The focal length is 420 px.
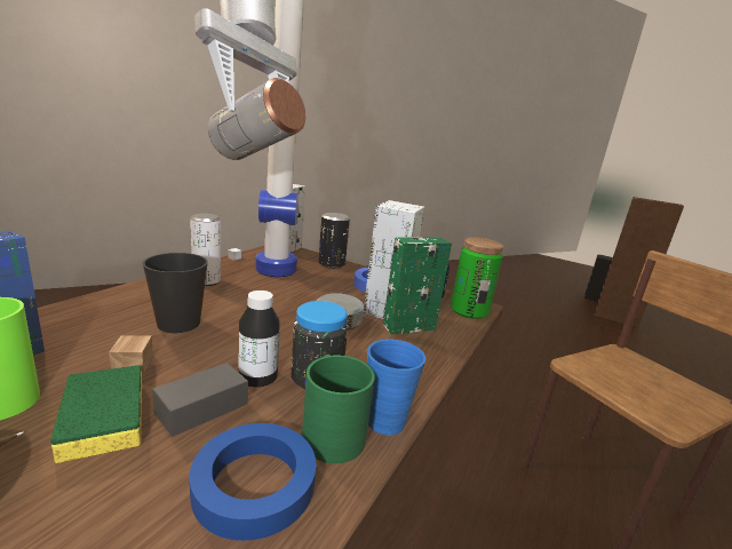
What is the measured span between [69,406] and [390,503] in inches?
47.35

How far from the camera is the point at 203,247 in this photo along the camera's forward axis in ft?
2.56

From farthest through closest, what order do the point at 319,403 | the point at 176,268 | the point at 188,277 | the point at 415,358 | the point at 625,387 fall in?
the point at 625,387 → the point at 176,268 → the point at 188,277 → the point at 415,358 → the point at 319,403

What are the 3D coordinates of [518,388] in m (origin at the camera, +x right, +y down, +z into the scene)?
(0.773, 0.576, 2.104)

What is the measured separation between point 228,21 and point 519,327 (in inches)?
104.89

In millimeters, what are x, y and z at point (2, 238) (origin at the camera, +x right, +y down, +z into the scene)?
(-427, -42, 488)

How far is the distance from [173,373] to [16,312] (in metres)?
0.18

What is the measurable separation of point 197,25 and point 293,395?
1.502ft

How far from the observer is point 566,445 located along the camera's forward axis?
1743 mm

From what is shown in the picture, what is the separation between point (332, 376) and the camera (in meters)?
0.47

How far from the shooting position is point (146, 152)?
2544mm

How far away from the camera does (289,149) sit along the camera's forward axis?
843mm

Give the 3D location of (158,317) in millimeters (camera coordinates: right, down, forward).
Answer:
(-314, 65, 628)

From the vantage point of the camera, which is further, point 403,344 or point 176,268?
point 176,268

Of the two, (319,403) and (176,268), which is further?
(176,268)

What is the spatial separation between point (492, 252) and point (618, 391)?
0.90 meters

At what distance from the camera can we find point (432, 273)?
27.44 inches

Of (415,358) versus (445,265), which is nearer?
(415,358)

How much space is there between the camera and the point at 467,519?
135.3cm

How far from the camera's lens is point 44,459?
15.60 inches

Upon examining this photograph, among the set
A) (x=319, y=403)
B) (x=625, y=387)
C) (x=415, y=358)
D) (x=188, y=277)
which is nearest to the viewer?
(x=319, y=403)

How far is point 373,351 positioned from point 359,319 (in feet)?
0.76

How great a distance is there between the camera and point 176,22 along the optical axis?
7.830ft
